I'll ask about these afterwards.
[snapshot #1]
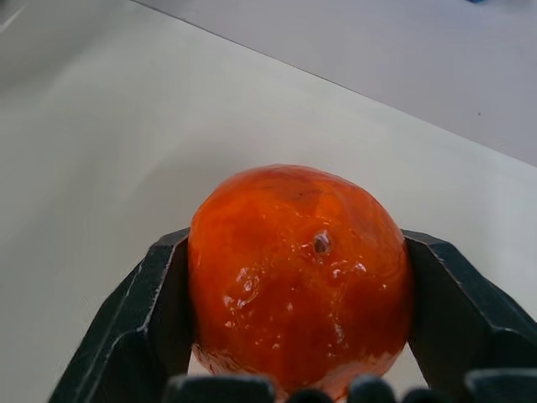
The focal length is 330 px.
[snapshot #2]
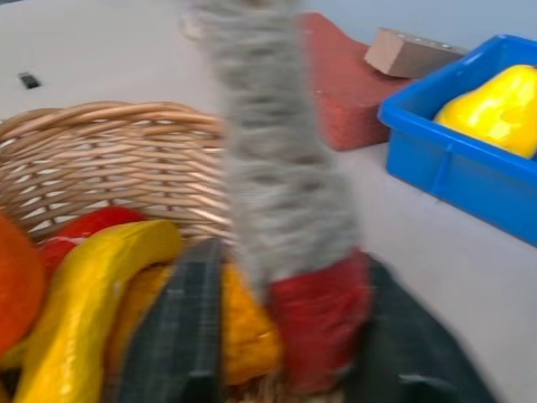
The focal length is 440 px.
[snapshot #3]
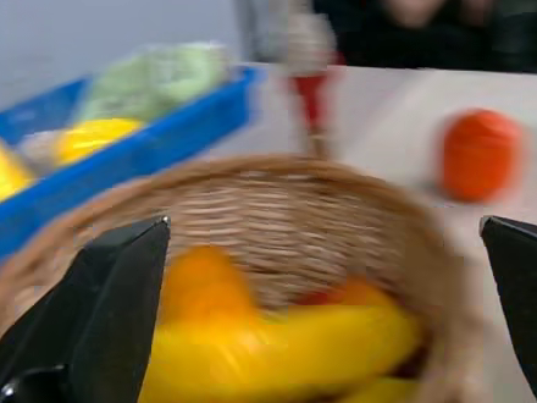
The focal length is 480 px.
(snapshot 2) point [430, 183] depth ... 13.1in.
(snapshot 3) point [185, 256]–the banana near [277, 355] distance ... 3.5in.
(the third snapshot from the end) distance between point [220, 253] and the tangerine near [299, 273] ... 0.7in.
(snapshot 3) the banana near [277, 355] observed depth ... 7.9in.
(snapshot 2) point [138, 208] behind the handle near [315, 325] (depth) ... 7.1in.
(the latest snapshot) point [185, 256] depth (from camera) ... 10.6in.
